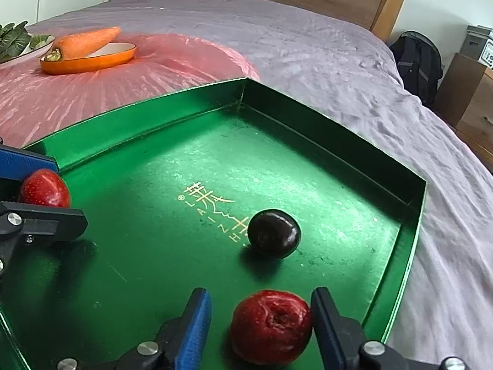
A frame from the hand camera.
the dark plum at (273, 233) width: 0.029 meters
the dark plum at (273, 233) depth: 0.146 meters
